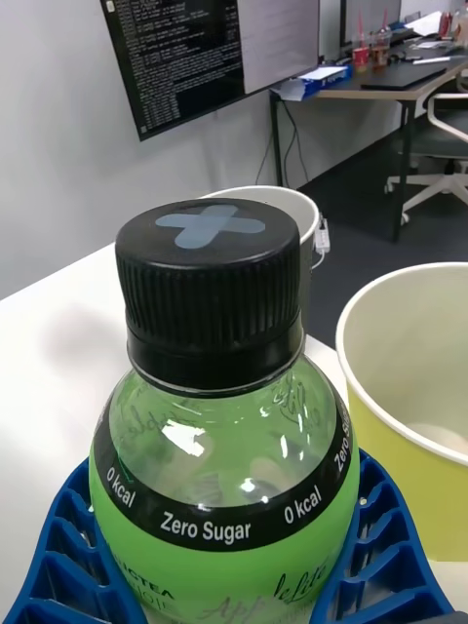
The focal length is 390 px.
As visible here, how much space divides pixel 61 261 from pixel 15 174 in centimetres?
43.0

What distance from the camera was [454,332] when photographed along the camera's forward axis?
388mm

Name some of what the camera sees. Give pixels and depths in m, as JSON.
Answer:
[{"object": "office chair", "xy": [440, 147], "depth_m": 1.890}, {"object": "dark screen", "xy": [175, 58], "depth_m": 1.482}, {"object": "desk", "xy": [367, 92], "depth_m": 1.704}]

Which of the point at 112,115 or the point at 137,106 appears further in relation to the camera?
the point at 112,115

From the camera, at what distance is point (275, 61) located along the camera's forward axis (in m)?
1.77

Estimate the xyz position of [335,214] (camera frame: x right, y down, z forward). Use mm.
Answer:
(667, -633, 2418)

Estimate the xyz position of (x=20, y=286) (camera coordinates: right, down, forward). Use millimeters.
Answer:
(-944, -131, 1719)

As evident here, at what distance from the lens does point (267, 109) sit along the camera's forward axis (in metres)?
2.23

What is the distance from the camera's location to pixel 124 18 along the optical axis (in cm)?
130.7

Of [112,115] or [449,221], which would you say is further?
[449,221]

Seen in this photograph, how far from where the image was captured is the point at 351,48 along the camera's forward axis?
216.3 centimetres

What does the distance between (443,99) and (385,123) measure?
4.795ft

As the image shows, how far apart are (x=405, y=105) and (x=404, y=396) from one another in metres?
1.69

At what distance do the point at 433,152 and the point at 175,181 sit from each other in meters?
1.32

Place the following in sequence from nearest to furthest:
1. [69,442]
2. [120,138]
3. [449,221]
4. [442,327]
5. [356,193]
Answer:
[442,327] → [69,442] → [120,138] → [449,221] → [356,193]

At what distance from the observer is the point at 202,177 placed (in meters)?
2.13

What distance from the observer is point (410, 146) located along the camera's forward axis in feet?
6.34

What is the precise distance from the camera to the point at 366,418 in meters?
0.28
